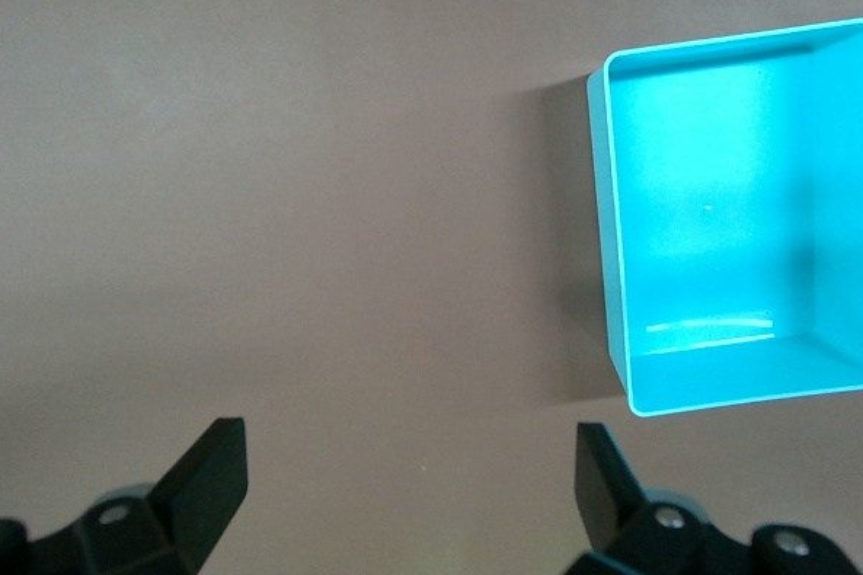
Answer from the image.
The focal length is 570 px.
- Should the hand be moved left or right to match up with the turquoise bin at column 601, row 211?
- Right
- if the hand moves 0.8 m straight ahead, does it still fall short of the turquoise bin at column 601, row 211
- No
